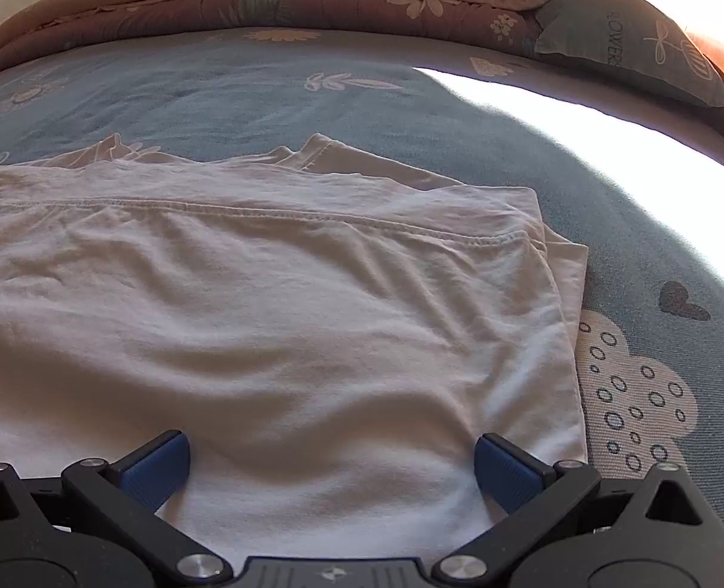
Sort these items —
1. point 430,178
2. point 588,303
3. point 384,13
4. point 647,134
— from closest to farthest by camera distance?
point 588,303 → point 430,178 → point 647,134 → point 384,13

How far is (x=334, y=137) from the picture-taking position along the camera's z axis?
13.25 inches

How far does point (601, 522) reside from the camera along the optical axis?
0.077 m

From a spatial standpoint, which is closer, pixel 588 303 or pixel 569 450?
pixel 569 450

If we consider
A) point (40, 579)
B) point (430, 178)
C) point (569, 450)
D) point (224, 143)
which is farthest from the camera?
point (224, 143)

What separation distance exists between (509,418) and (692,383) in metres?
0.110

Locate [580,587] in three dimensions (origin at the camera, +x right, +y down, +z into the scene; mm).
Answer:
(32, 40, 47)

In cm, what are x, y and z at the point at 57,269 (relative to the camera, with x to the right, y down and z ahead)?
(-15.5, -1.6, 19.2)

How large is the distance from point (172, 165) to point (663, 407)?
1.070 feet

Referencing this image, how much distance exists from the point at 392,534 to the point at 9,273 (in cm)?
23.0

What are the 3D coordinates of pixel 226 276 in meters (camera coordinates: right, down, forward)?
(-0.060, -0.008, 0.193)

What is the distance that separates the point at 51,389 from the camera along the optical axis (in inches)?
5.54

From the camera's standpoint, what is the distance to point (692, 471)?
0.135 metres

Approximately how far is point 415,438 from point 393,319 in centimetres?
5.4

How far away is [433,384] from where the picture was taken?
0.156m

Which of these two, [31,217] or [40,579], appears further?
[31,217]

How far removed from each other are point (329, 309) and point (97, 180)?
0.201m

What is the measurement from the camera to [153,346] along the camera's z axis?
0.528 ft

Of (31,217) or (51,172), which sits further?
(51,172)

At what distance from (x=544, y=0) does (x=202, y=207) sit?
2.856ft

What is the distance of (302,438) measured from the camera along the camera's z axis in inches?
5.46

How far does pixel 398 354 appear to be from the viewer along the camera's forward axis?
16.5 centimetres

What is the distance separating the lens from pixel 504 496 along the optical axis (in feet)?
0.354
